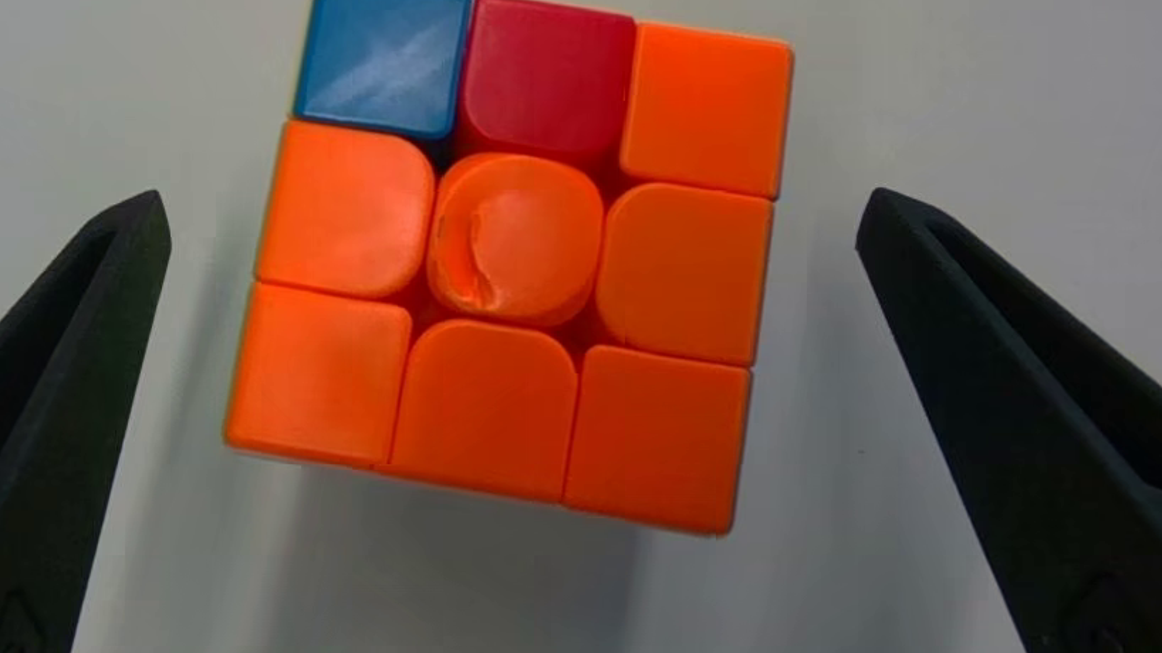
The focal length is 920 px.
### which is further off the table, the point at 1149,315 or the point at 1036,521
point at 1036,521

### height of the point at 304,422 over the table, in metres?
0.056

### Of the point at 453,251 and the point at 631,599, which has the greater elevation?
point at 453,251

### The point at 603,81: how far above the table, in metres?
0.055

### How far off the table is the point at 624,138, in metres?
0.055

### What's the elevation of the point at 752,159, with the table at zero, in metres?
0.056

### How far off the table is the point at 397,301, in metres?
0.053

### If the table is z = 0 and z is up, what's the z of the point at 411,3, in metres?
0.055

